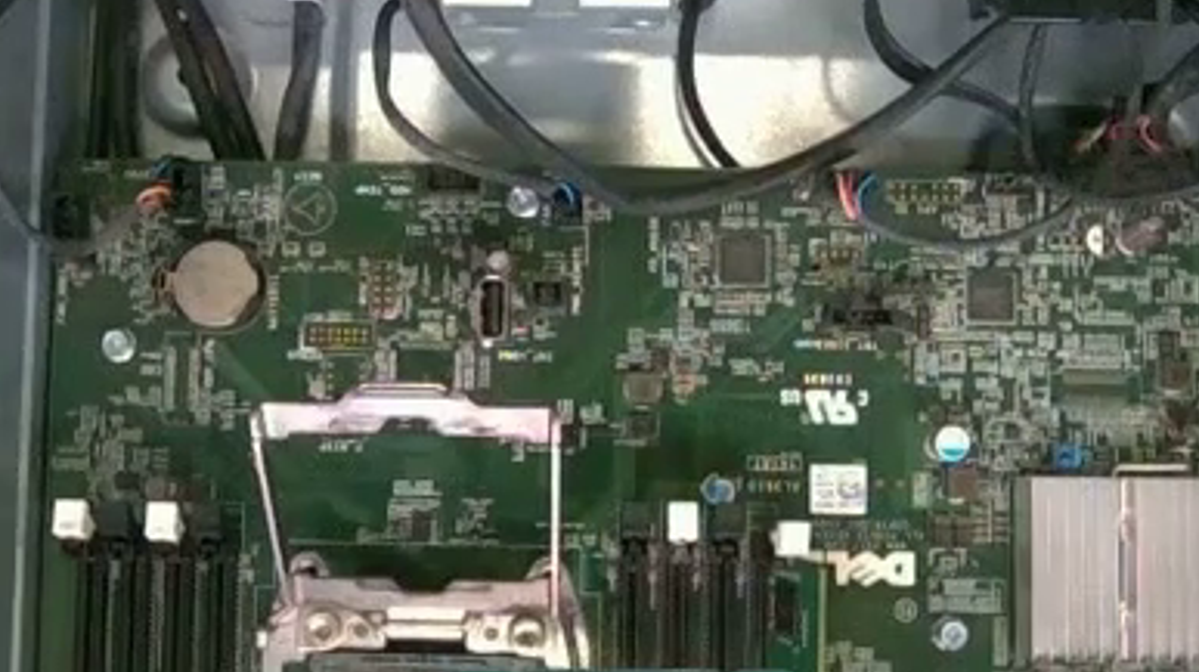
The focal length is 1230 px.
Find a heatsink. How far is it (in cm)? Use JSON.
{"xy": [1123, 558], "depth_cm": 27.4}
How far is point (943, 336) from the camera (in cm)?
28.7
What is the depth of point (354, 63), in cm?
30.8
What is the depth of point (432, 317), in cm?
28.8
